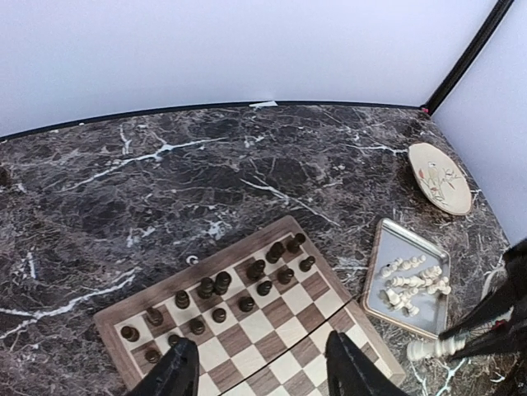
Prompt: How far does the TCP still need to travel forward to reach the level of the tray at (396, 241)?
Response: about 0.31 m

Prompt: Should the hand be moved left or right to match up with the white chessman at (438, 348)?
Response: right

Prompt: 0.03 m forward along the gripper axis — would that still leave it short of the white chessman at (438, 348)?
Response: yes

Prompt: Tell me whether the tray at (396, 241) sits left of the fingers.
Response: no

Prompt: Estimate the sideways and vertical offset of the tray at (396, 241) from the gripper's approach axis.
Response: right 0.23 m; down 0.16 m

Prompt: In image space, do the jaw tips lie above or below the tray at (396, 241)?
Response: below

